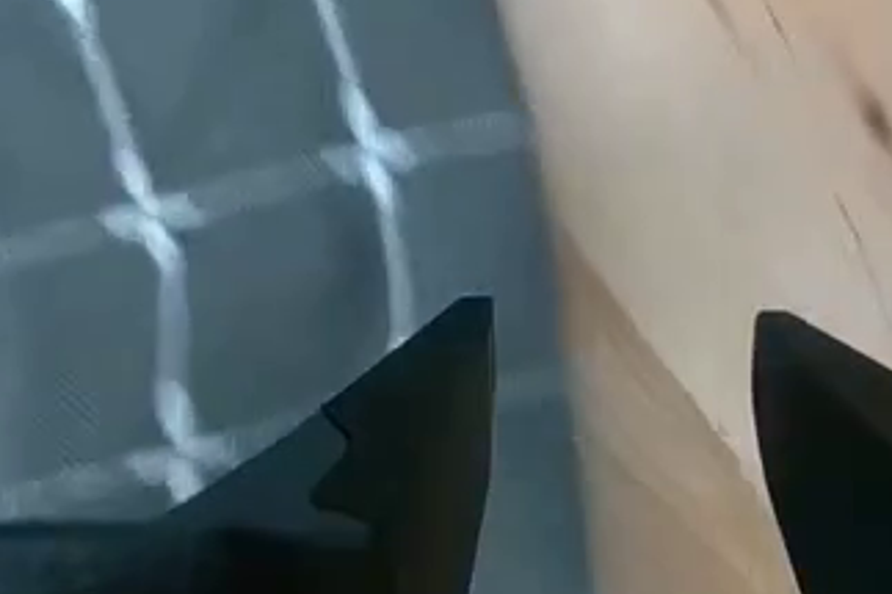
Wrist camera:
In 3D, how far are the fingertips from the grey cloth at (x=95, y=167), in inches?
2.7 in away.
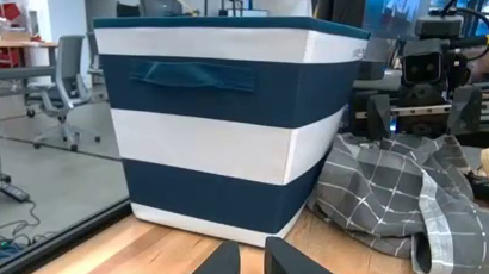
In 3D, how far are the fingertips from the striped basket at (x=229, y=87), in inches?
12.4 in away.
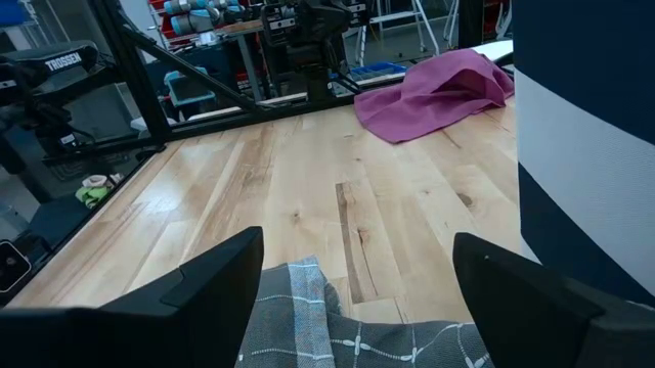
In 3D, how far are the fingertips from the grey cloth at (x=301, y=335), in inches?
4.4 in away.
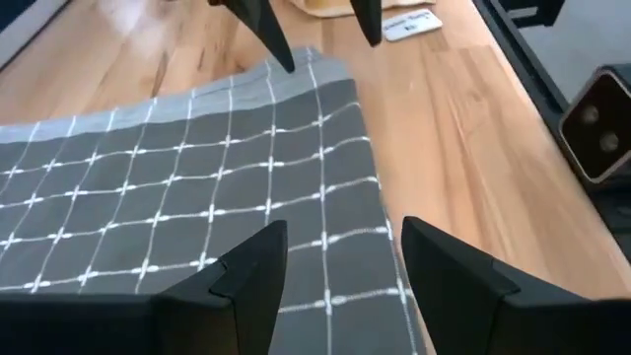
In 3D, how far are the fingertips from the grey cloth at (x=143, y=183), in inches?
7.4 in away.
